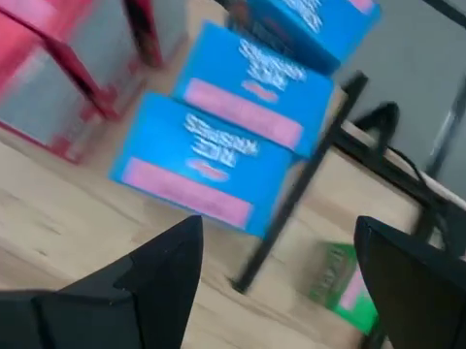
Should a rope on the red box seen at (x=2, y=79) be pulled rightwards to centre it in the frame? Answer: yes
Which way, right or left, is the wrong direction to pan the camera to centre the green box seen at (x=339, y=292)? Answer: left
